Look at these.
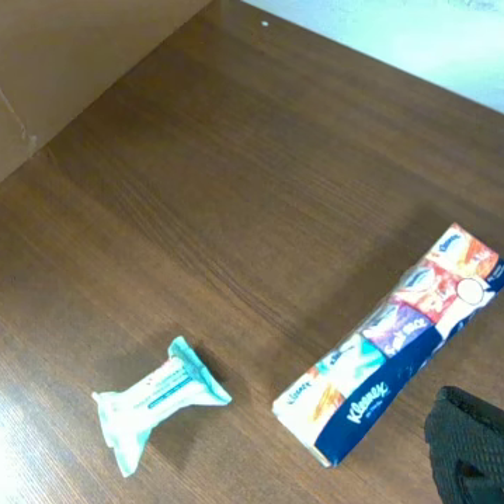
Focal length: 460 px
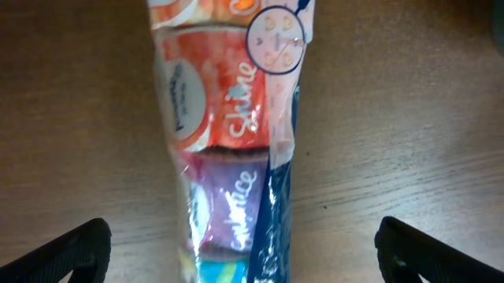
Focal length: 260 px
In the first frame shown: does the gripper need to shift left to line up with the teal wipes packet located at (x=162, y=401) yes
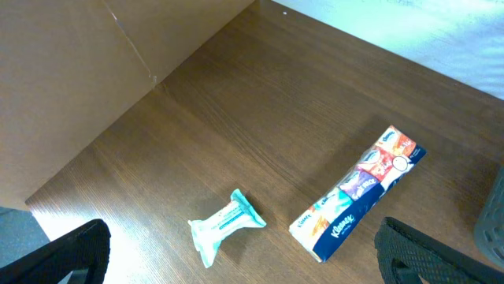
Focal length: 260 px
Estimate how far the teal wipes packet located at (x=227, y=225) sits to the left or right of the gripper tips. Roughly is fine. 0.04 meters left
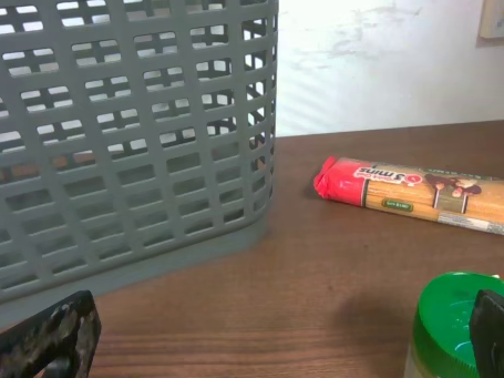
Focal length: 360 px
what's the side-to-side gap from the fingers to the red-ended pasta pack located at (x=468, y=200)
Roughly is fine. 0.19 meters right
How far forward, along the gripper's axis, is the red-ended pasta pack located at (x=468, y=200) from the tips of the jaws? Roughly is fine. approximately 0.26 meters
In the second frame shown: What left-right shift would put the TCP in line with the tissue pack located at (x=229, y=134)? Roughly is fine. 0.01 meters left
